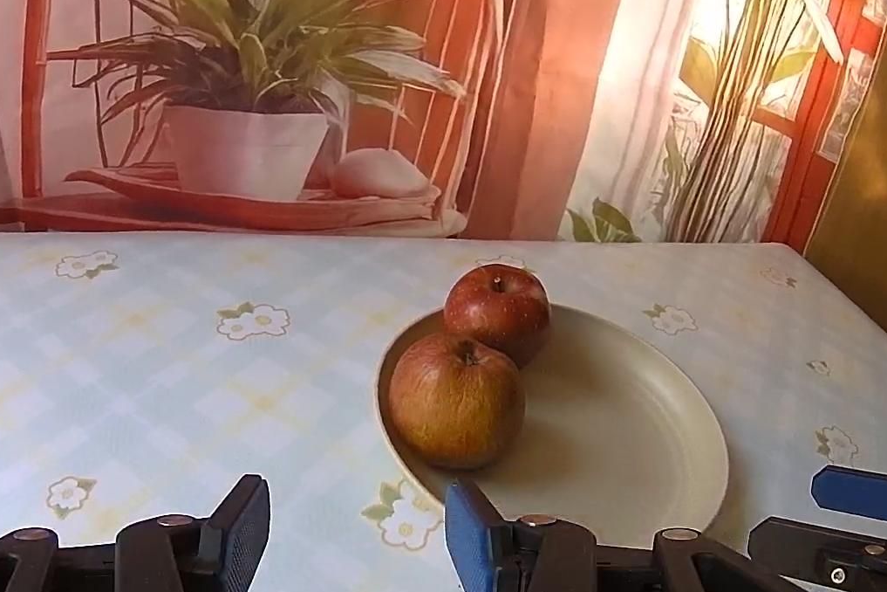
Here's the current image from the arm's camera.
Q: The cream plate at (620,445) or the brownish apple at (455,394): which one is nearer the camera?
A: the brownish apple
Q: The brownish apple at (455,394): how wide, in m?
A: 0.065 meters
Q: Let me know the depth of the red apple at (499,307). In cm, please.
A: 33.6 centimeters
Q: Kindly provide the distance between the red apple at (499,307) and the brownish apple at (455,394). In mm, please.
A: 70 millimeters
